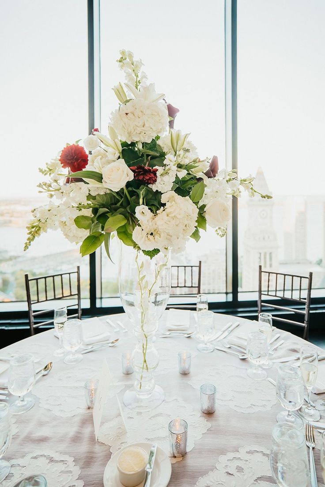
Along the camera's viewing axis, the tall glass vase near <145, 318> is 0.945 metres out.
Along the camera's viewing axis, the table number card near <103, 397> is 0.801 metres out.
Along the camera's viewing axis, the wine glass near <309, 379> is 0.887 metres out.
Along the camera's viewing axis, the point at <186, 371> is 1.066 metres out.
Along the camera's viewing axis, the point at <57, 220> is 0.870 metres out.
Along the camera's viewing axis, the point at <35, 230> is 0.855 metres out.
